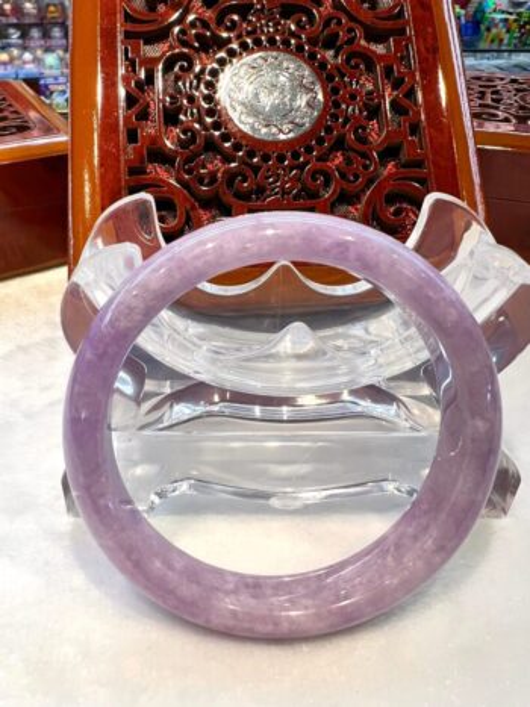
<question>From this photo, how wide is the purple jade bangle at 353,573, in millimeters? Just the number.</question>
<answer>73</answer>
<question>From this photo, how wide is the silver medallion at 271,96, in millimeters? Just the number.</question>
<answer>24</answer>
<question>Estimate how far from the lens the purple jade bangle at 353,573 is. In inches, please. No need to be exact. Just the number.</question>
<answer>8</answer>
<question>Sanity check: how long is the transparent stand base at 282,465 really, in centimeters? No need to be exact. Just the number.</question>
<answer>9</answer>
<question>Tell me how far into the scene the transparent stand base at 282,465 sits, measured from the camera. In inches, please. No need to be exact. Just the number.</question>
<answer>10</answer>
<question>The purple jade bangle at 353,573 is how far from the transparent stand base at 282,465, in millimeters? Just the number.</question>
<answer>41</answer>
